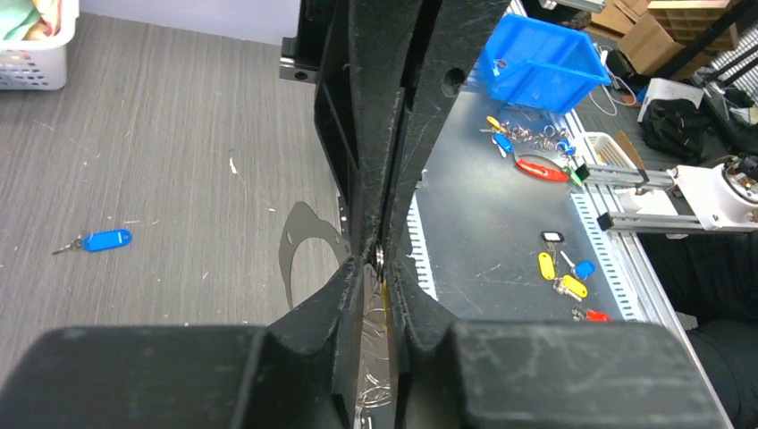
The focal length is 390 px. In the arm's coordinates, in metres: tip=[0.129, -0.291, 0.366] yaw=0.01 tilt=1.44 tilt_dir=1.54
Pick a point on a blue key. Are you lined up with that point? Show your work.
Blue key: pixel (98, 241)
Spot straight below the gripper: (367, 271)
Gap right in the image ≈ -0.243 m
Gap up in the image ≈ 0.152 m
Image right, in the arm's axes = (cos(yaw), sin(yaw)) = (cos(0.01), sin(0.01)) = (1.000, 0.010)
Image up, in the arm's axes = (-sin(yaw), cos(yaw)) = (-0.010, 1.000)
Move = gap right · image right + gap up · image up = -0.243 · (1.000, 0.010) + 0.152 · (-0.010, 1.000) = (-0.245, 0.150) m
Target = tip + move = (0.129, -0.291) + (-0.245, 0.150) = (-0.116, -0.141) m
Length of the move = √((-0.245)² + 0.150²) = 0.287 m
Lined up (within 0.02 m)? 0.287 ≥ 0.02, so no
